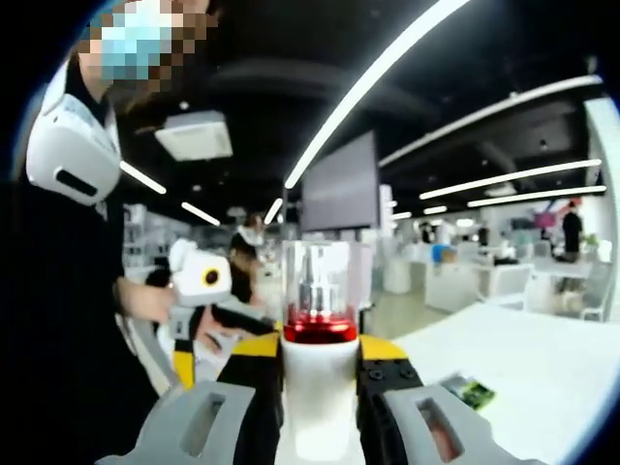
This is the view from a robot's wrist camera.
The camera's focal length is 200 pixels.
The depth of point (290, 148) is 3.16 meters.
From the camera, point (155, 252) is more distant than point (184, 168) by 0.81 meters.
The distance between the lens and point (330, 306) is 0.09 meters.
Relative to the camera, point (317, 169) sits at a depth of 1.03 meters.
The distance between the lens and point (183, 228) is 4.66 meters.
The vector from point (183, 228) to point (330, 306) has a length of 5.93 meters.
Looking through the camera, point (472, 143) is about 2.55 meters away.
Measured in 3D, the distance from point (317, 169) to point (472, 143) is 3.31 meters.
